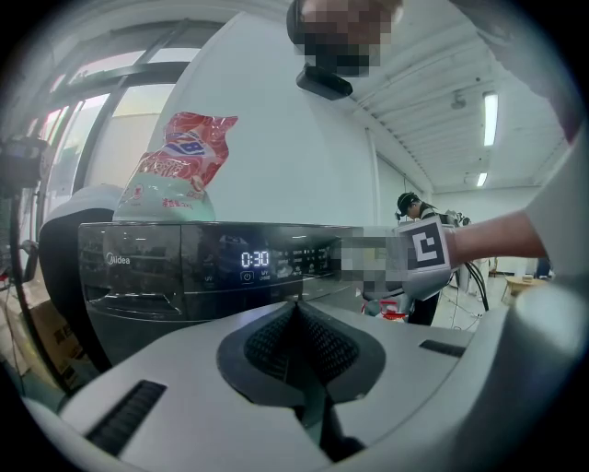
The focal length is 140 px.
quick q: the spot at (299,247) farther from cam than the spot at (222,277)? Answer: yes
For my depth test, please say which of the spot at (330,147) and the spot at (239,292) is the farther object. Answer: The spot at (330,147), by depth.
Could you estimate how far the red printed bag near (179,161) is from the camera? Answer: 18.1 cm from the camera.
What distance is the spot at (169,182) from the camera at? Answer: It's 16.2 cm away.
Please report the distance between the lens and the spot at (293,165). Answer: It's 120.1 cm away.
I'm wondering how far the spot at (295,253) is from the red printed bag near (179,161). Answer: About 25.9 cm.
